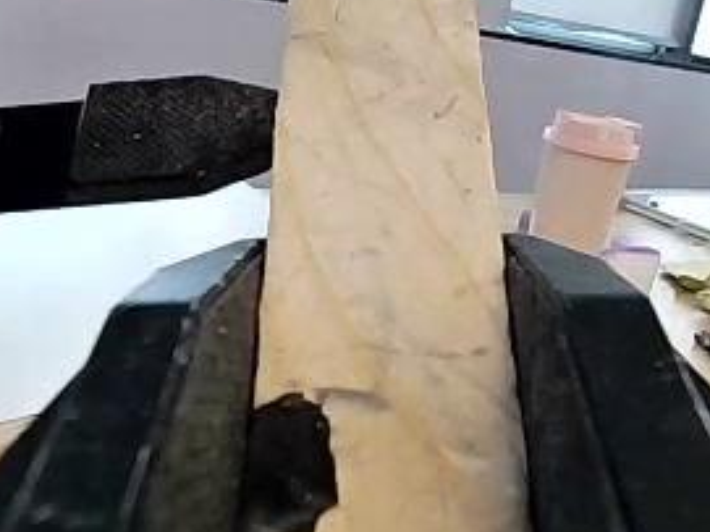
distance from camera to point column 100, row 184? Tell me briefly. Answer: Close to 6.5 inches.
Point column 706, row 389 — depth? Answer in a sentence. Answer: Its depth is about 2.5 inches.
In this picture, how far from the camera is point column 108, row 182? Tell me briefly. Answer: Around 6.4 inches.
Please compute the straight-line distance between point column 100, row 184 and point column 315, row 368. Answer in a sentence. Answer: My estimate is 3.9 inches.
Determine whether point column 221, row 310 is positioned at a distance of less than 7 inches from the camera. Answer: Yes.
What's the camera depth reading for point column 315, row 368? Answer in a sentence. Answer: It's 3.2 inches away.
